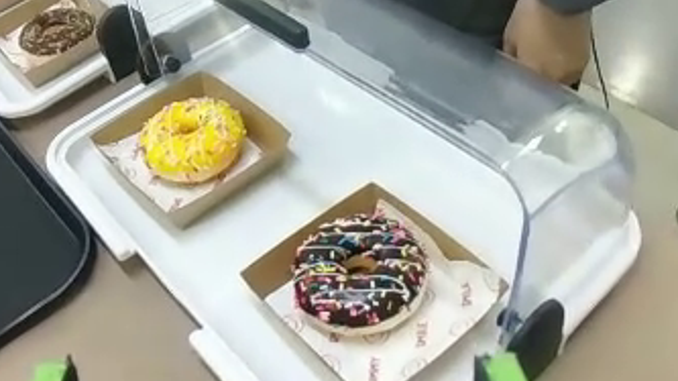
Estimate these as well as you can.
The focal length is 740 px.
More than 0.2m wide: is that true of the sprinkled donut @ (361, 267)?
Nope.
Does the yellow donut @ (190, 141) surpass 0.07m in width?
Yep.
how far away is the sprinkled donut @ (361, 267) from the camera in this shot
It's 0.50m away.
